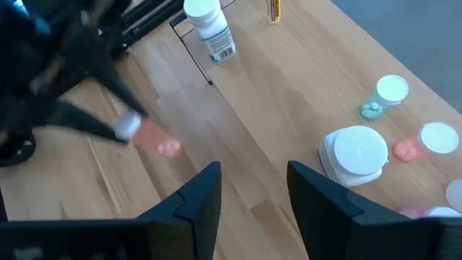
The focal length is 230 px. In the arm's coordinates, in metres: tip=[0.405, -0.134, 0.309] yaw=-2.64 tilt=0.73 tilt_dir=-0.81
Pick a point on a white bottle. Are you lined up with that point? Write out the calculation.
White bottle: at (211, 14)
Spot straight below the gripper: (278, 194)
Offset right in the picture ≈ -0.056 m
Offset up in the picture ≈ 0.183 m
Picture right, in the arm's axes = (cos(yaw), sin(yaw)) = (cos(-2.64), sin(-2.64)) = (-0.877, -0.481)
Picture up, in the arm's axes = (-sin(yaw), cos(yaw)) = (0.481, -0.877)
Move = offset right × picture right + offset up × picture up = -0.056 × (-0.877, -0.481) + 0.183 × (0.481, -0.877) = (0.137, -0.134) m
Goal = tip + move = (0.405, -0.134) + (0.137, -0.134) = (0.542, -0.268) m
Length of the move = √(0.137² + (-0.134)²) = 0.192 m
Lined up (within 0.02 m)? 0.192 ≥ 0.02, so no
